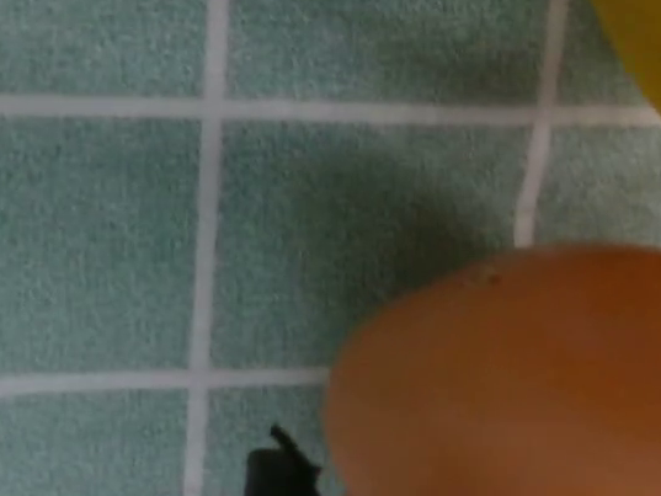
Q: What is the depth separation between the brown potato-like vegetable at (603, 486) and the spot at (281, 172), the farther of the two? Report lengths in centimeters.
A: 3.4 centimeters
